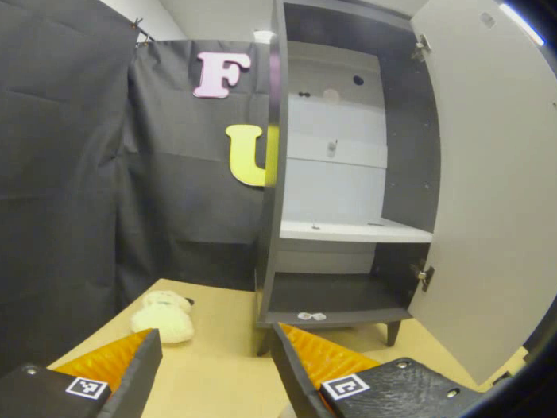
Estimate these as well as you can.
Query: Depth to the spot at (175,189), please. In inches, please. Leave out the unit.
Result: 42.4
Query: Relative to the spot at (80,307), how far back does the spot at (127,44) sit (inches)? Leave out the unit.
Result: 9.3
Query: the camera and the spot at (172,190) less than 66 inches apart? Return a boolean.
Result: true
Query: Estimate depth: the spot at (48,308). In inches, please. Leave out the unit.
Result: 22.9
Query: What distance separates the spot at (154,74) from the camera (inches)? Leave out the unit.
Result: 44.9
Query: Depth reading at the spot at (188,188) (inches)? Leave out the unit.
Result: 42.9
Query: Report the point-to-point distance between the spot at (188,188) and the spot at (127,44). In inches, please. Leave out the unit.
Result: 42.7
